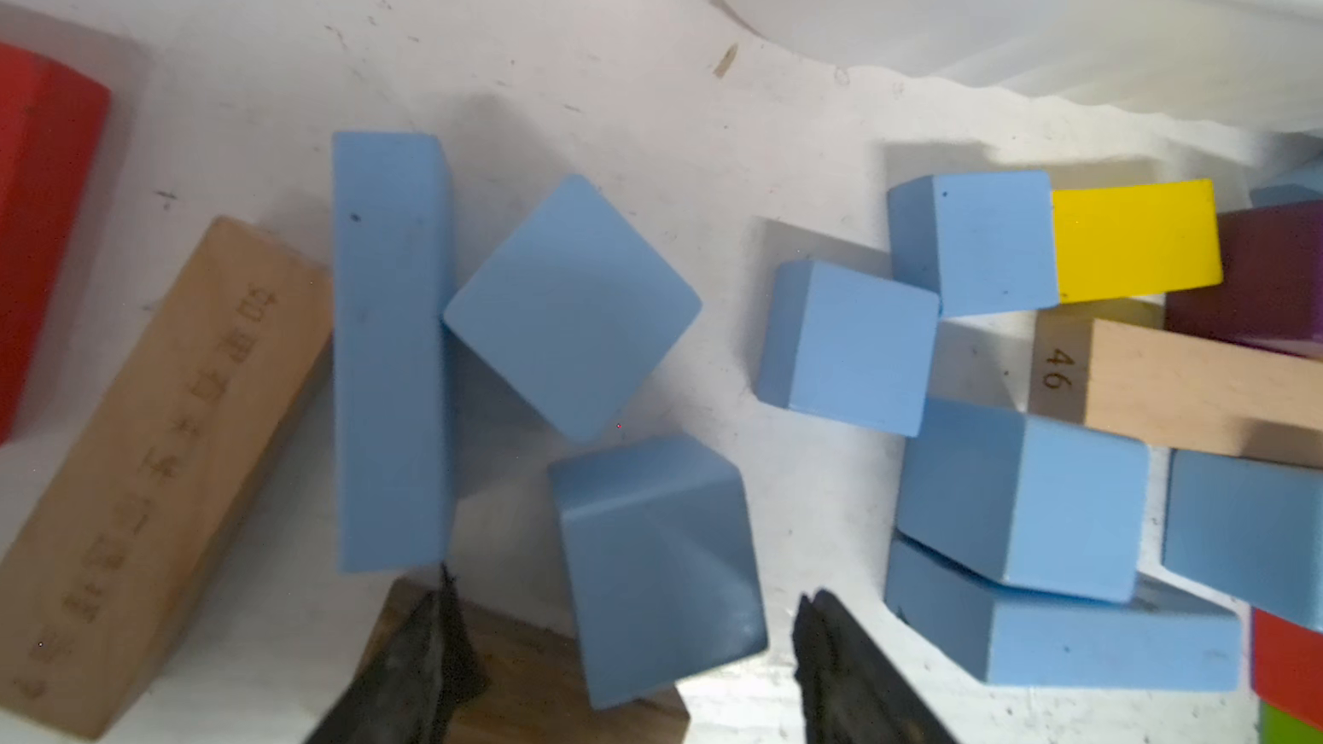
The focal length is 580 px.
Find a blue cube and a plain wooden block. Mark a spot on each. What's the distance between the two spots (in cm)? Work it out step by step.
Blue cube: pixel (654, 503), depth: about 9.2 cm
Plain wooden block: pixel (67, 635), depth: about 8.6 cm
Difference in the image plane: about 9.0 cm
Depth difference = 9.2 - 8.6 = 0.6 cm
Straight-line distance = sqrt(difference in the image plane^2 + depth difference^2) = sqrt(9.0^2 + 0.6^2) = 9.0 cm
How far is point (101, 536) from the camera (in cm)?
8.7
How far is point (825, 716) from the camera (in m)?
0.084
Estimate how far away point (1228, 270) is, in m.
0.137
